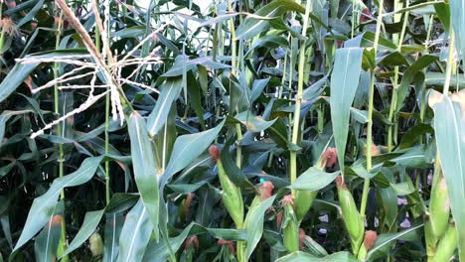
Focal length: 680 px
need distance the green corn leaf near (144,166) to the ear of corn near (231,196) approx 1.4 ft
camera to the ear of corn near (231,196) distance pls Estimated at 7.2 ft.
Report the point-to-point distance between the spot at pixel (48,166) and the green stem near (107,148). Roughly 1.7 ft in a straight line.
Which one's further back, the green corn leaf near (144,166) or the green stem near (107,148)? It's the green stem.
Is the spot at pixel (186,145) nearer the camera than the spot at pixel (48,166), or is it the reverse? That's the spot at pixel (186,145).
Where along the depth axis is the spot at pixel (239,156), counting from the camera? It's 7.6 ft away.
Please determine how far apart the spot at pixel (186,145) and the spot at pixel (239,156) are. Roughly 1.0 ft.
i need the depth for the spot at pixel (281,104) Roughly 7.6 ft from the viewpoint.
